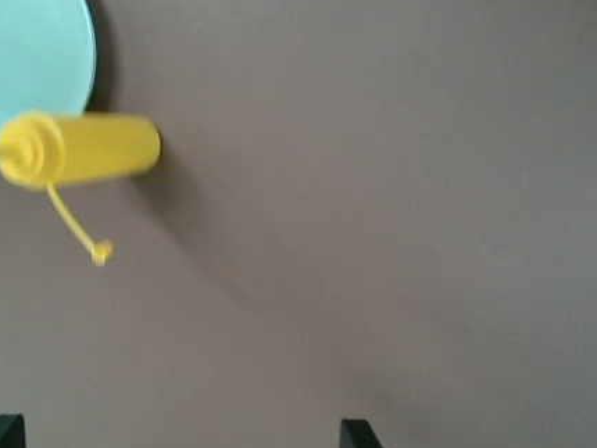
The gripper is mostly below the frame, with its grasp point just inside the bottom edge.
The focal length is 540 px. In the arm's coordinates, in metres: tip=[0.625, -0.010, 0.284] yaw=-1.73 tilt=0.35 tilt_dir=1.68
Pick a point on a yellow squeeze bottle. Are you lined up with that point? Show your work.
Yellow squeeze bottle: at (42, 150)
Going straight down, the gripper lands at: (325, 240)
Error right in the picture ~ -0.149 m
Error up in the picture ~ 0.076 m
Picture right, in the arm's axes = (cos(yaw), sin(yaw)) = (cos(-1.73), sin(-1.73)) = (-0.159, -0.987)
Picture up, in the arm's axes = (-sin(yaw), cos(yaw)) = (0.987, -0.159)
Move = error right * picture right + error up * picture up = -0.149 * (-0.159, -0.987) + 0.076 * (0.987, -0.159) = (0.099, 0.135) m
Target = tip + move = (0.625, -0.010) + (0.099, 0.135) = (0.724, 0.125) m
Distance to move = sqrt(0.099**2 + 0.135**2) = 0.167 m
Lined up (within 0.02 m)? 0.167 >= 0.02, so no
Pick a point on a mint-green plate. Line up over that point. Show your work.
Mint-green plate: at (2, 39)
Going straight down, the gripper lands at: (325, 240)
Error right in the picture ~ -0.293 m
Error up in the picture ~ 0.168 m
Picture right, in the arm's axes = (cos(yaw), sin(yaw)) = (cos(-1.73), sin(-1.73)) = (-0.159, -0.987)
Picture up, in the arm's axes = (-sin(yaw), cos(yaw)) = (0.987, -0.159)
Move = error right * picture right + error up * picture up = -0.293 * (-0.159, -0.987) + 0.168 * (0.987, -0.159) = (0.212, 0.262) m
Target = tip + move = (0.625, -0.010) + (0.212, 0.262) = (0.837, 0.252) m
Distance to move = sqrt(0.212**2 + 0.262**2) = 0.337 m
Already lined up (within 0.02 m)? 0.337 >= 0.02, so no
